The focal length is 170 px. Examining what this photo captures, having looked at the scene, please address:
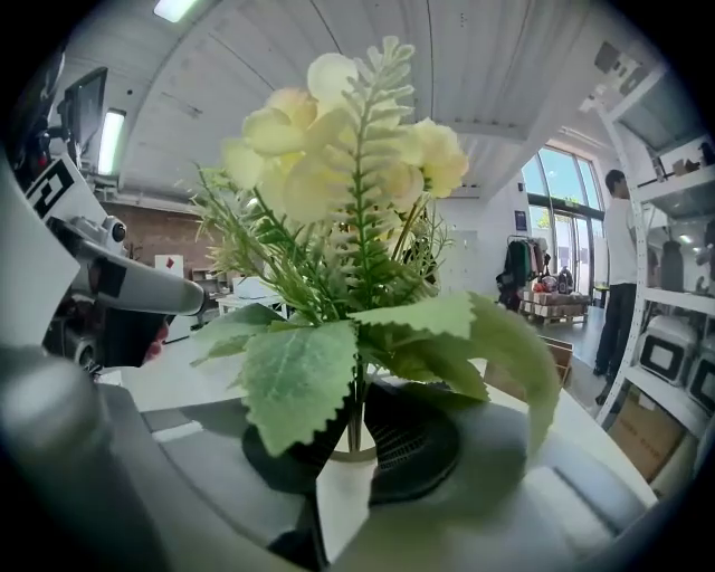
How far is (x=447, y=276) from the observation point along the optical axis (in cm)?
280.2

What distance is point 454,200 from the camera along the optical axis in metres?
2.96

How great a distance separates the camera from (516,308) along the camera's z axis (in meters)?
2.36

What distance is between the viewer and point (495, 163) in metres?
1.88

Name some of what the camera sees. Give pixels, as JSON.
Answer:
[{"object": "vase", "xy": [333, 457]}, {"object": "flowers", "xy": [348, 169]}]

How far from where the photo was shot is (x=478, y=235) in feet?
9.37

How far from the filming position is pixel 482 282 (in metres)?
2.89

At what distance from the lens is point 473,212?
2.85 metres

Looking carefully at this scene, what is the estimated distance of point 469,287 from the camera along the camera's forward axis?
269.7 centimetres
